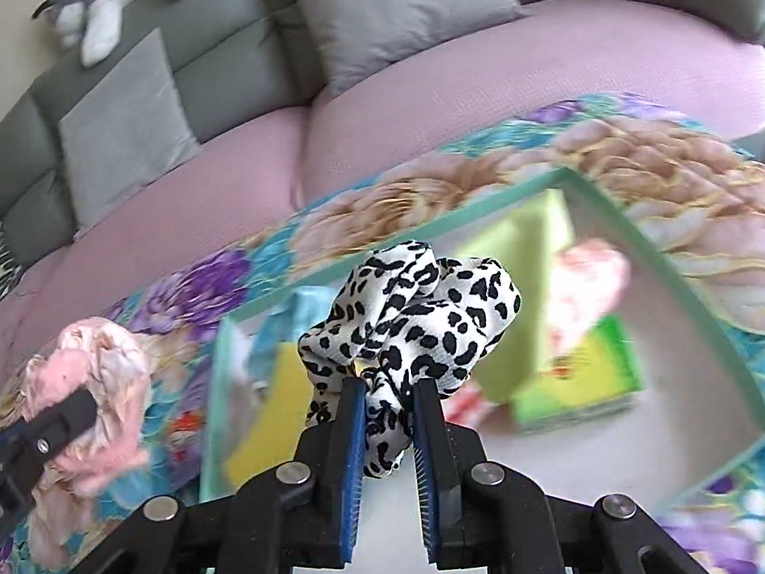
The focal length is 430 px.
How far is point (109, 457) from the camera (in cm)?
14.5
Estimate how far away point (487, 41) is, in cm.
64.0
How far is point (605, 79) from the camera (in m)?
0.448
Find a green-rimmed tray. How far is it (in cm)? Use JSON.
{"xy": [686, 390], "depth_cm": 17.4}
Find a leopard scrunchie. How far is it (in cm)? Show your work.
Position in the image: (412, 315)
Opposite edges: (339, 293), (457, 390)
Apparent size = √((457 - 339)² + (390 - 293)²) = 153 px
Real size ≈ 4.7 cm
Depth = focal length · real size / apparent size = 430 · 4.7 / 153 = 13.2 cm
